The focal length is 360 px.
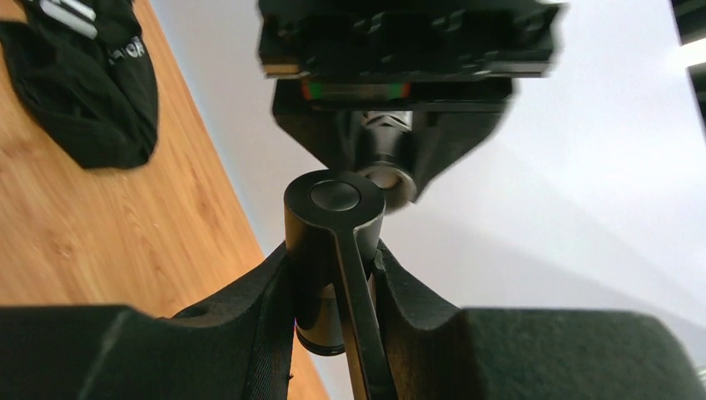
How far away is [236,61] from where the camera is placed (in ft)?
2.311

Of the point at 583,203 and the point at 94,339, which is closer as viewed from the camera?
the point at 94,339

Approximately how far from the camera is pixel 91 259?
323mm

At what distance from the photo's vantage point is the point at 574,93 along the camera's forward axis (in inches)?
27.60

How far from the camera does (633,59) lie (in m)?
0.686

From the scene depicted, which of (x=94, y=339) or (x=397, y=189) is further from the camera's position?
(x=397, y=189)

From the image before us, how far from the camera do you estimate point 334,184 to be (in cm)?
11.0

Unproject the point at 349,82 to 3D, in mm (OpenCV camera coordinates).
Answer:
(0, -32, 99)

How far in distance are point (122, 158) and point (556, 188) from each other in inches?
29.91

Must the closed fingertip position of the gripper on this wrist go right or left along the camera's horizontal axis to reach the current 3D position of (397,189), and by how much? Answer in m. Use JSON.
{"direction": "right", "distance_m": 0.027}

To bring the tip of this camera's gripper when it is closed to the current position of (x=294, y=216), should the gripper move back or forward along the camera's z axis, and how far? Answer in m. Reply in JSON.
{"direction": "back", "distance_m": 0.050}

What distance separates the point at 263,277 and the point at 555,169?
2.558ft

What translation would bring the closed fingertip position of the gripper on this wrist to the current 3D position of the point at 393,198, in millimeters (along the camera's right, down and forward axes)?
(26, -19, 17)

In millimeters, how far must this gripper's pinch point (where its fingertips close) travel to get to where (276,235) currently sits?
624

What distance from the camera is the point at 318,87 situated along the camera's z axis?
101mm

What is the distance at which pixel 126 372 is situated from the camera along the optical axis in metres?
0.031

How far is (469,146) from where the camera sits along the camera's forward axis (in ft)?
0.408

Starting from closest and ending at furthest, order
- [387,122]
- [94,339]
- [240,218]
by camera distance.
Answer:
[94,339] → [387,122] → [240,218]

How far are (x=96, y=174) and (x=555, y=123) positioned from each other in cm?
76.9

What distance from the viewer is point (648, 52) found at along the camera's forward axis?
682 mm

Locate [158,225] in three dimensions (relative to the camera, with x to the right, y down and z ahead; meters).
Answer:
(-0.236, 0.034, 0.440)

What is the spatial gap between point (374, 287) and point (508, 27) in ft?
0.262

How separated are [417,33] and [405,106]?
2.0 cm

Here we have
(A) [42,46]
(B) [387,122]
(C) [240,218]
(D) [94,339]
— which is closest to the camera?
(D) [94,339]

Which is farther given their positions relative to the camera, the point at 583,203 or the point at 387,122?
the point at 583,203

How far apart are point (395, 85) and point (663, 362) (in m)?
0.084

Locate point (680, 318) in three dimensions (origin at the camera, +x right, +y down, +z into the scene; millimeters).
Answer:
(723, 264, 776)
